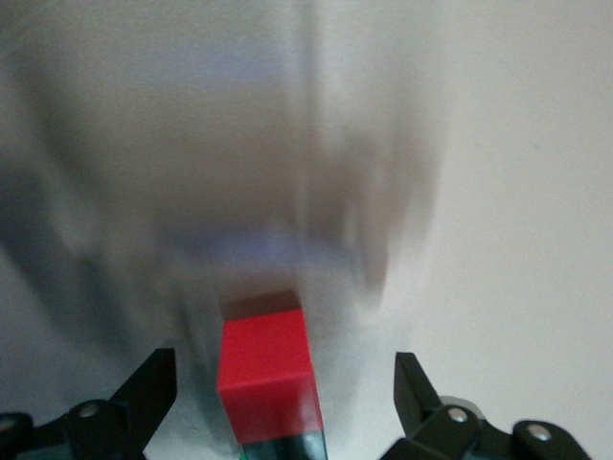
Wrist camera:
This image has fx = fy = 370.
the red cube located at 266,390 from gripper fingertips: 1.4 inches
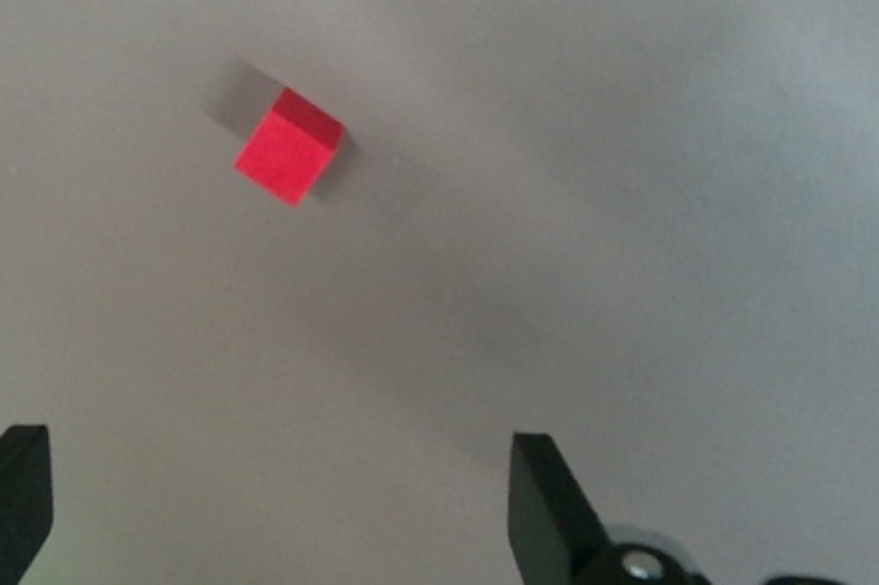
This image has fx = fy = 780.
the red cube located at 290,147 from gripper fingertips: 7.8 inches
